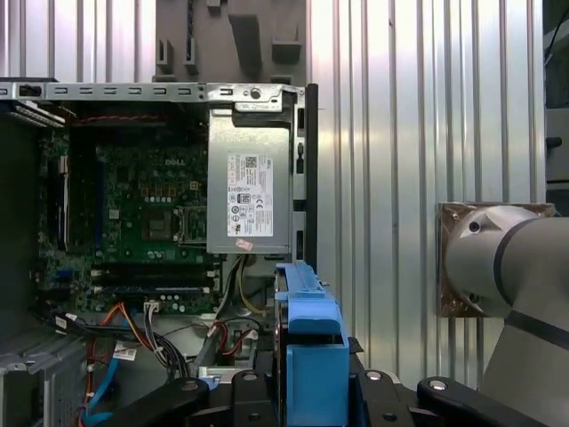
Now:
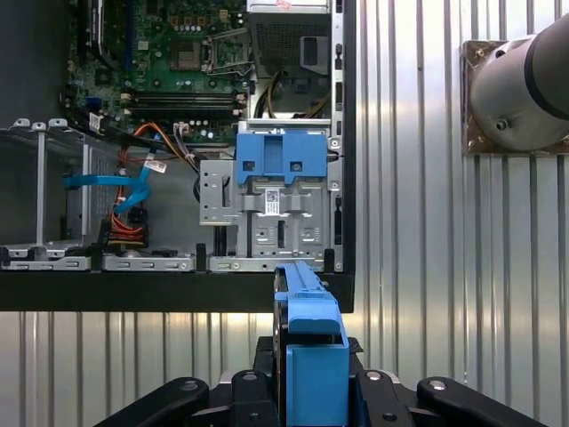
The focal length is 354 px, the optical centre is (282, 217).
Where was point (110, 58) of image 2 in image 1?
[78, 246]
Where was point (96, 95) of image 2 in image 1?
[67, 265]
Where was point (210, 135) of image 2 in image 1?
[181, 308]
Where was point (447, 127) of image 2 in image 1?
[422, 289]
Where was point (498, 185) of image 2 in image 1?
[472, 346]
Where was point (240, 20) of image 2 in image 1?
hidden
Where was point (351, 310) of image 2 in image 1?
out of view
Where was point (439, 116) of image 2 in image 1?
[414, 278]
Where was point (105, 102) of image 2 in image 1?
[76, 273]
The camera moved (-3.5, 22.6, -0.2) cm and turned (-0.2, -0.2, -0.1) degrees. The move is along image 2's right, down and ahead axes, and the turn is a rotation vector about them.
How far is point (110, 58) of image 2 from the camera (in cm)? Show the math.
Match in image 1: (78, 246)
Lens distortion: small
Corrected for the turn = (78, 246) rotated by (0.2, 0.2, 0.1) degrees = (80, 244)
Parallax in y = 244 − 58 = 186 px
Pixels from centre = 244 − 217 = 27 px
Depth = (focal length × move down − pixels from centre × move ahead) / parallax = (354 × 22.6 − 27 × (-0.2)) / 186 = (8000.4 − (-5.4)) / 186 = 8005.8 / 186 = 43.0 cm
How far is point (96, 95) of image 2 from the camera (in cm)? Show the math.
Match in image 1: (67, 265)
Lens distortion: small
Corrected for the turn = (67, 265) rotated by (0.2, 0.2, 0.1) degrees = (69, 263)
Parallax in y = 263 − 95 = 168 px
Pixels from centre = 263 − 217 = 46 px
Depth = (focal length × move down − pixels from centre × move ahead) / parallax = (354 × 22.6 − 46 × (-0.2)) / 168 = (8000.4 − (-9.2)) / 168 = 8009.6 / 168 = 47.7 cm
